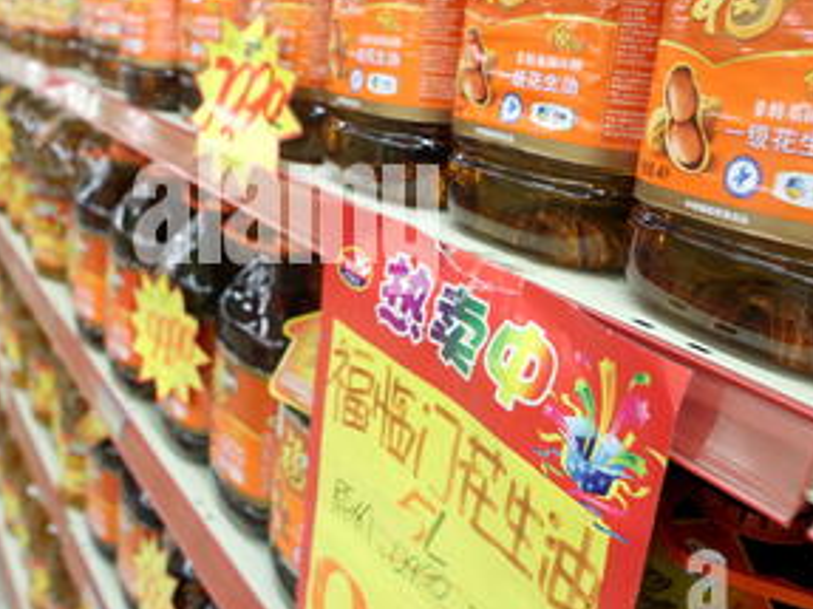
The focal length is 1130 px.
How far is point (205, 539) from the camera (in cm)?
97.2
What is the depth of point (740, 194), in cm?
54.2
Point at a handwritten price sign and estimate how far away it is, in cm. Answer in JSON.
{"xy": [477, 463], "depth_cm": 62.9}
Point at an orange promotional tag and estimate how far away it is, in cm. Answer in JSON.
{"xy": [245, 103], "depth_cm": 84.8}
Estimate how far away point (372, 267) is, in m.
0.70
